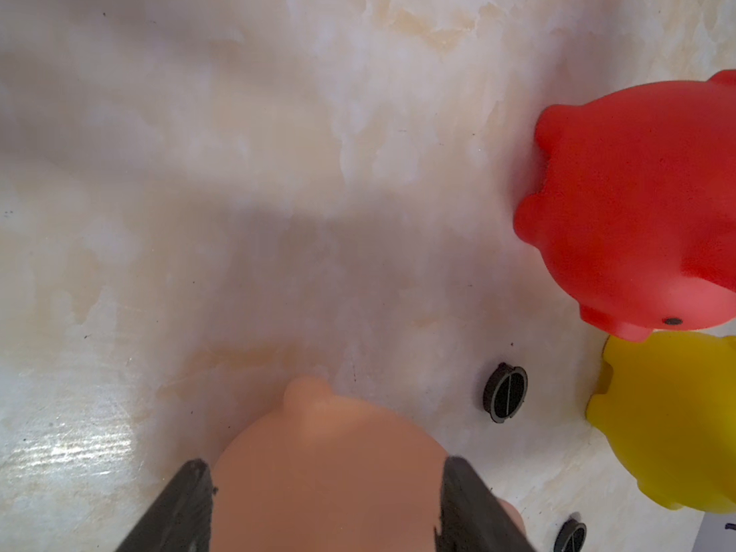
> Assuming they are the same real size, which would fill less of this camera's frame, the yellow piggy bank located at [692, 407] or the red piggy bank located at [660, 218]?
the yellow piggy bank
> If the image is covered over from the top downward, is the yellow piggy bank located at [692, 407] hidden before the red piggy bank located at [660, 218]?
no
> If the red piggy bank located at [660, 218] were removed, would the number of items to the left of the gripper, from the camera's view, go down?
no
